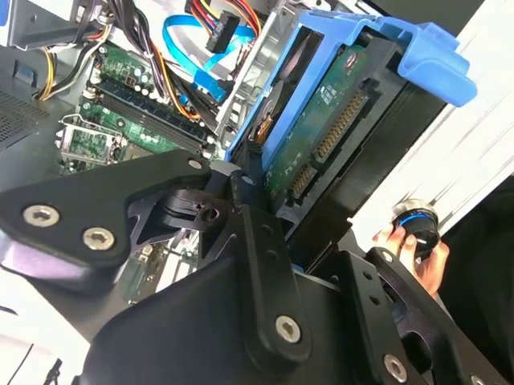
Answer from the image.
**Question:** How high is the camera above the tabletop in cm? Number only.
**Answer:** 38.9

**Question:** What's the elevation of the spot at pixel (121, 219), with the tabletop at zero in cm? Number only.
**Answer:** 33.1

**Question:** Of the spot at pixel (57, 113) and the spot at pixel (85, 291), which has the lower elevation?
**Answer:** spot at pixel (57, 113)

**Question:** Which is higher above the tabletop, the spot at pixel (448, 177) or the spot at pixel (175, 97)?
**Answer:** spot at pixel (175, 97)

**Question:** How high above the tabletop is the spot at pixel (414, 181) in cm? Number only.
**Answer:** 0.0

